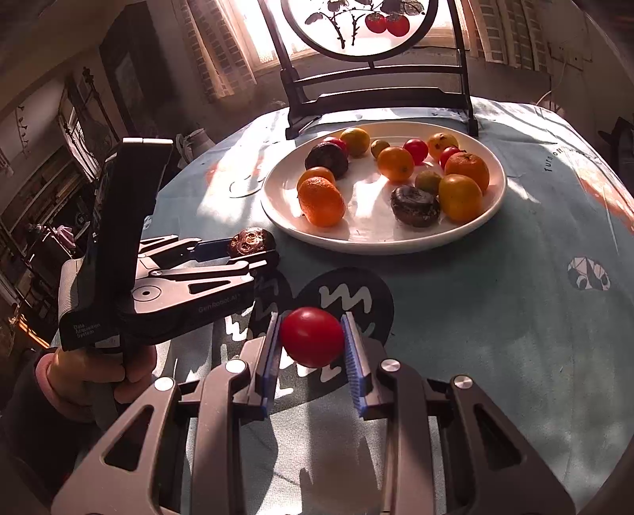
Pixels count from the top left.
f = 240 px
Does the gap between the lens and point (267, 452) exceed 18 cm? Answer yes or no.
No

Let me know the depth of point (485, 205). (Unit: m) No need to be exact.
Around 0.17 m

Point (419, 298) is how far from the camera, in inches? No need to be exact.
Around 6 in

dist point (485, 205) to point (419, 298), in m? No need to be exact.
Around 0.11 m

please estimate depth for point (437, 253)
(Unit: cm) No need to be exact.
Around 17 cm

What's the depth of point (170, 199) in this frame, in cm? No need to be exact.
Around 39 cm

